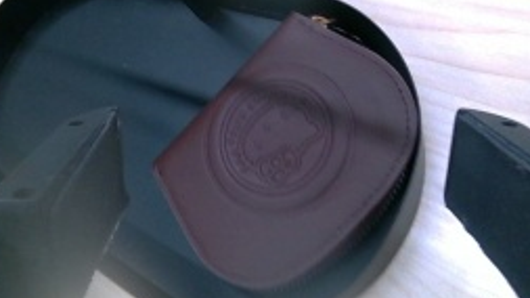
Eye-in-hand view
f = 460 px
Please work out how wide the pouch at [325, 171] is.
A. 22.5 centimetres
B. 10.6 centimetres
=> B.
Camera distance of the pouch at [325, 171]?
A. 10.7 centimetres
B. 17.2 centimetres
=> B.
